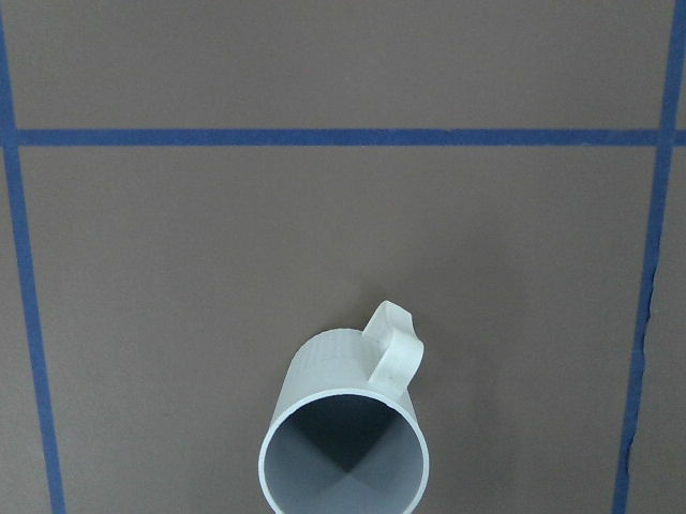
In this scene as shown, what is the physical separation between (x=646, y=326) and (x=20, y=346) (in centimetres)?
41.1

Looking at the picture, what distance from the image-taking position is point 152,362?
0.33m

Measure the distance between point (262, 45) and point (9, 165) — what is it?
0.17m

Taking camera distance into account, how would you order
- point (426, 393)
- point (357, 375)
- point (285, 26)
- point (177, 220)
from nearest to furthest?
1. point (357, 375)
2. point (285, 26)
3. point (177, 220)
4. point (426, 393)

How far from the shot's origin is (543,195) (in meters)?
0.31

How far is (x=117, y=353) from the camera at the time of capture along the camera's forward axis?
13.00 inches

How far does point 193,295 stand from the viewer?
0.32m

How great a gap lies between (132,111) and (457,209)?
0.21 metres

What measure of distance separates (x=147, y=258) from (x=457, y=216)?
0.20m

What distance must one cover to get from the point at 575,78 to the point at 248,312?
0.25 metres

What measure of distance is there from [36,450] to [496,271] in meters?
0.34

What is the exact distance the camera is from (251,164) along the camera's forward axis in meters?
0.31

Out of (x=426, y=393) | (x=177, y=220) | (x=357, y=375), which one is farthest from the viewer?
(x=426, y=393)

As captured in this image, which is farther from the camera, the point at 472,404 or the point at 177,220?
the point at 472,404

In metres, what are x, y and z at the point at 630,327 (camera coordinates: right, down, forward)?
(0.187, 0.044, 0.324)

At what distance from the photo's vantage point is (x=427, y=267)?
31.7cm

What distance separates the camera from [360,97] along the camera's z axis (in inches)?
11.71

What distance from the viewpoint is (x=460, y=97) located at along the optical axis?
0.974ft

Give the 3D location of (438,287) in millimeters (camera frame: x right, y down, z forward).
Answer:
(61, 18, 320)

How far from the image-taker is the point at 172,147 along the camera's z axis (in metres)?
0.30

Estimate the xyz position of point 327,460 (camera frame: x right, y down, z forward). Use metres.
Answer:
(-0.010, 0.121, 0.301)

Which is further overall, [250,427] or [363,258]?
[250,427]
